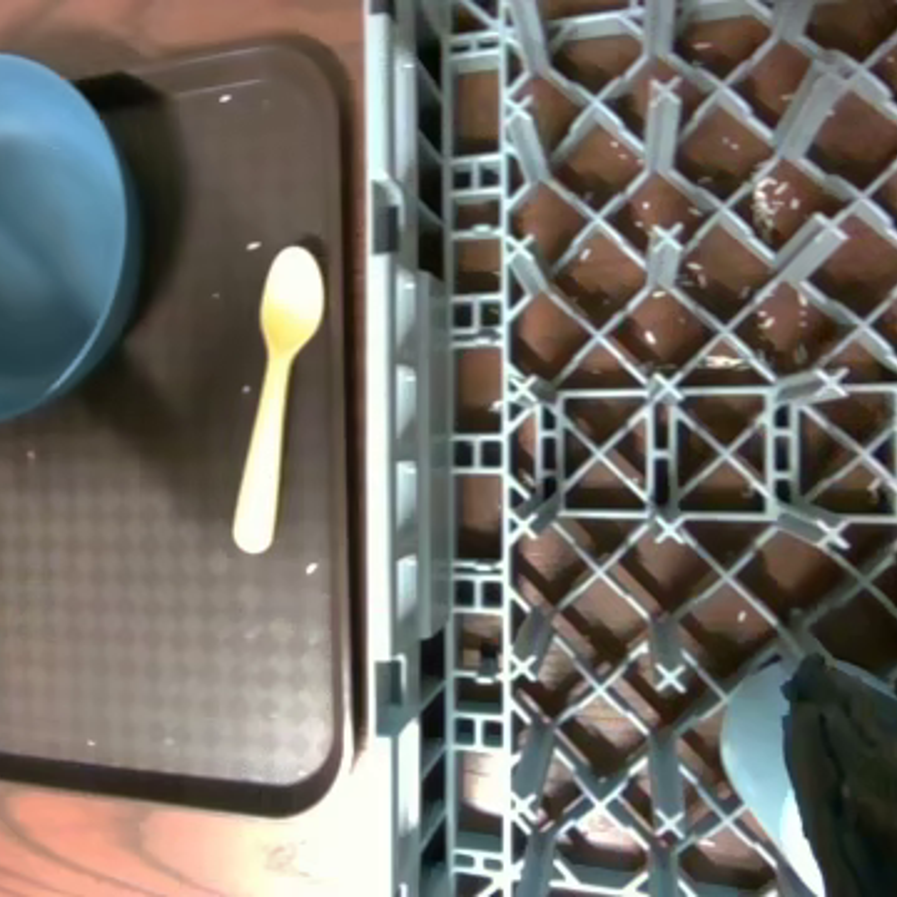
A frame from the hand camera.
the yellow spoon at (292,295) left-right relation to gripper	left
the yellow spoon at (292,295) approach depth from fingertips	34.2 cm
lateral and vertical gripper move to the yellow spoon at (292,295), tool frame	4.3 cm left, 3.3 cm down
